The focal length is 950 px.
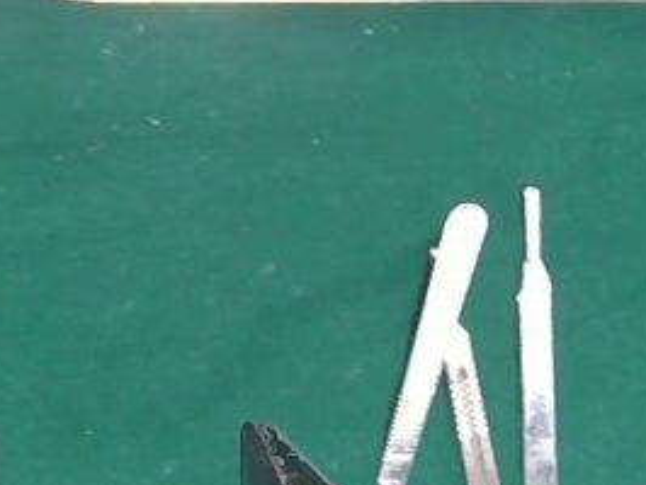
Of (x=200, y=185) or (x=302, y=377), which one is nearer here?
(x=200, y=185)

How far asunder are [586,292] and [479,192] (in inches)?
1.98

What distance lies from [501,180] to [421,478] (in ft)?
0.321

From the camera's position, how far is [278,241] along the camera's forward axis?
0.867 ft

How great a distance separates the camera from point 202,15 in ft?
0.784

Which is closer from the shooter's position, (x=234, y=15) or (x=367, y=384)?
(x=234, y=15)

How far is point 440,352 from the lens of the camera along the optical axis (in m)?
0.291

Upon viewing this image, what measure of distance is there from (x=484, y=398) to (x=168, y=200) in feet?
0.392

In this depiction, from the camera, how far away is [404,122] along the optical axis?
264 millimetres

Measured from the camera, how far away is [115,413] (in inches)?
10.50

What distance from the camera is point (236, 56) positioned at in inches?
9.63

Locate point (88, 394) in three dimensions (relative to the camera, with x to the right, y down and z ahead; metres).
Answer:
(-0.067, 0.043, 0.262)

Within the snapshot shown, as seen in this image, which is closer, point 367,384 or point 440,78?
point 440,78

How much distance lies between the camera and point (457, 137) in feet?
0.886

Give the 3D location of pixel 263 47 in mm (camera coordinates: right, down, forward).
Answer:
(-16, -50, 246)

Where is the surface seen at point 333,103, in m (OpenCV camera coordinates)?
(0.002, -0.037, 0.256)

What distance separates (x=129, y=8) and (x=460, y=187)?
0.105m

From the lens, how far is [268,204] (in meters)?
0.260

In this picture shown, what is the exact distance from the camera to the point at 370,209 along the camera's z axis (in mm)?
270

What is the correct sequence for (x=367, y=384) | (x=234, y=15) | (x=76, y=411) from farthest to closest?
(x=367, y=384) > (x=76, y=411) > (x=234, y=15)

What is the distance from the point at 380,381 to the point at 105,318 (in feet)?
0.281

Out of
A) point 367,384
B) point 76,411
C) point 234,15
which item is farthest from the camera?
point 367,384
